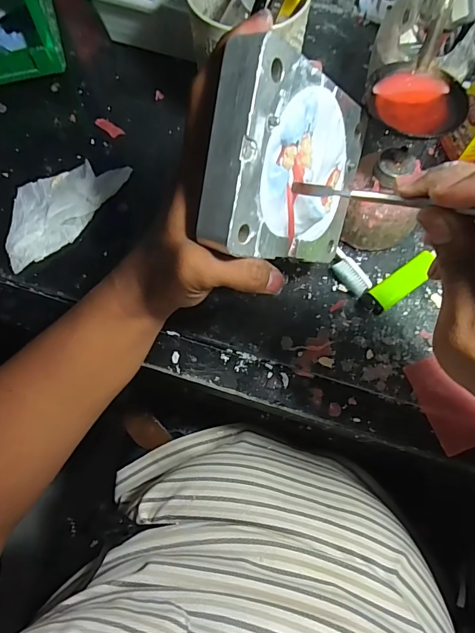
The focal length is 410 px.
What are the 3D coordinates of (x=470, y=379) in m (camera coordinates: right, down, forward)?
(0.118, 0.032, 0.206)

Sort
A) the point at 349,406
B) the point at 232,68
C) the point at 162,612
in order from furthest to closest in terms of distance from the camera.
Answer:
the point at 349,406 > the point at 162,612 > the point at 232,68

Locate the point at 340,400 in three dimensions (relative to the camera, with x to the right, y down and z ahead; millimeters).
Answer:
(83, 68, 327)

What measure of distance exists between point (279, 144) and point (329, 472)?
11.39 inches

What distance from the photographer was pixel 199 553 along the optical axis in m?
0.299

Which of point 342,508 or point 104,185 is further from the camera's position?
point 104,185

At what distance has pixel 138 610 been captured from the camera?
9.38 inches

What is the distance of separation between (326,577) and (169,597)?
11.3cm

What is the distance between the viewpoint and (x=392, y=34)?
1.209 feet

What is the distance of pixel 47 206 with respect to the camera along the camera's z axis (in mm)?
390

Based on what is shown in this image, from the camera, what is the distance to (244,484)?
1.158 ft

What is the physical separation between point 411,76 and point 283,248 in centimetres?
16.7

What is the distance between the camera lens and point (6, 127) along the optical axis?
1.409 feet

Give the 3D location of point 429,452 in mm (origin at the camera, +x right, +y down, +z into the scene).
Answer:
(149, 106, 314)

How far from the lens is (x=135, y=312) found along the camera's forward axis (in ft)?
0.932

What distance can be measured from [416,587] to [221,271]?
0.302 meters

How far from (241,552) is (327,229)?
250mm

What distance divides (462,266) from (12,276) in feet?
1.156

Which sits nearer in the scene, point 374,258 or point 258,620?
point 258,620

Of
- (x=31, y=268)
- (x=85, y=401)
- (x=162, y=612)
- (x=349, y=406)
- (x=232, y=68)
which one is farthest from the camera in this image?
(x=31, y=268)

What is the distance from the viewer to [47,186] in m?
0.399

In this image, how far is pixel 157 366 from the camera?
0.339 m

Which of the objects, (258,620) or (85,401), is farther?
(85,401)
